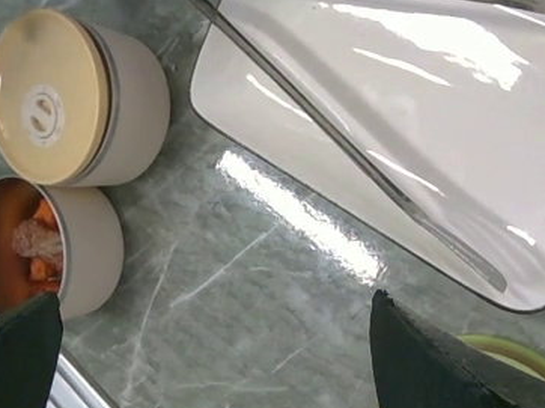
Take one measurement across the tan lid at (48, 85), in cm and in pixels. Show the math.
Physical size ≈ 11.3 cm
Endpoints: (48, 9), (48, 184)
Size in pixels = 184 − 9 = 175 px
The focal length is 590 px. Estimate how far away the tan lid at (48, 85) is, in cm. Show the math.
Distance from the camera = focal length × physical size / size in pixels = 590 × 11.3 / 175 = 38.1 cm
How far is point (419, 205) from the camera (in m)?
0.319
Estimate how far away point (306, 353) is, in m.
0.384
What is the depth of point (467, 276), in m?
0.298
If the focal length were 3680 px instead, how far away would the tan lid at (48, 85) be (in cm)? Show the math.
Distance from the camera = focal length × physical size / size in pixels = 3680 × 11.3 / 175 = 237.6 cm
